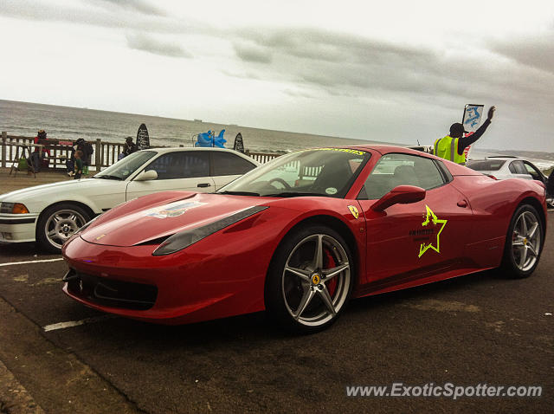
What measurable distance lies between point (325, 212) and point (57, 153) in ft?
55.9

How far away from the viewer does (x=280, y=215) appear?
297cm

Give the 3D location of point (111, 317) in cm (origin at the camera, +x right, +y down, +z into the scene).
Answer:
(-118, 79, 336)

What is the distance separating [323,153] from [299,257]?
1.24 m

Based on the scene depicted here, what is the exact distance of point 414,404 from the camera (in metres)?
2.25

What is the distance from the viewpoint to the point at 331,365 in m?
2.63

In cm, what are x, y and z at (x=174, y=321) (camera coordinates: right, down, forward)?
(-58, 65, 267)

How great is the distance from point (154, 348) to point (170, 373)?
1.21ft

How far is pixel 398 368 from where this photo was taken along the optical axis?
2625 mm

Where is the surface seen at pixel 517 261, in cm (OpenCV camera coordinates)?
(241, 55, 473)

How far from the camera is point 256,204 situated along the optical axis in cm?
314

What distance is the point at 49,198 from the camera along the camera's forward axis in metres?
5.72

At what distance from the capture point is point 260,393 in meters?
2.30

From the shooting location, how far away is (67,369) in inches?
99.1

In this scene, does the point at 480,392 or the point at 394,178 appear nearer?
the point at 480,392

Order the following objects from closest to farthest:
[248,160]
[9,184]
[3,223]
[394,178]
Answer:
[394,178], [3,223], [248,160], [9,184]

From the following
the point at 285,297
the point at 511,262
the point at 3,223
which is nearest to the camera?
the point at 285,297

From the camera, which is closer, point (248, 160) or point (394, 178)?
point (394, 178)

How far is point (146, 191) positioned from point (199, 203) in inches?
119

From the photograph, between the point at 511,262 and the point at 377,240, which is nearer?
the point at 377,240

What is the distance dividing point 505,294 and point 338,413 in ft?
8.88

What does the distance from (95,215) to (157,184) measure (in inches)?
35.2

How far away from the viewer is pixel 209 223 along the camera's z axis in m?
2.93
